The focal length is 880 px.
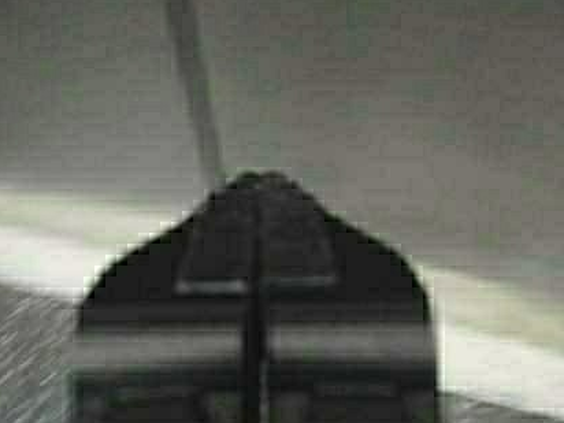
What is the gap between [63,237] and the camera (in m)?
1.23

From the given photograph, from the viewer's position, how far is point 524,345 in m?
1.03

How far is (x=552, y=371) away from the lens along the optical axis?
1008mm

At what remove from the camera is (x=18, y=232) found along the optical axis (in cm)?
125.5

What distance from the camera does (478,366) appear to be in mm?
1027
